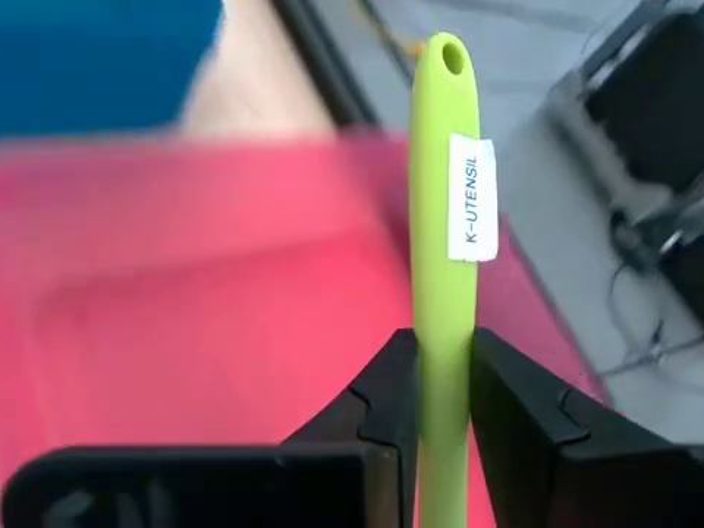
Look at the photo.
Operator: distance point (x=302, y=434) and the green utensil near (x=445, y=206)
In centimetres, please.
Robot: About 5.6 centimetres.
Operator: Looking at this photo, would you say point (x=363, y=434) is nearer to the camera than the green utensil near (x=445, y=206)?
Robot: Yes.
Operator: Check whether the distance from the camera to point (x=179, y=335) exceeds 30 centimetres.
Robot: No.
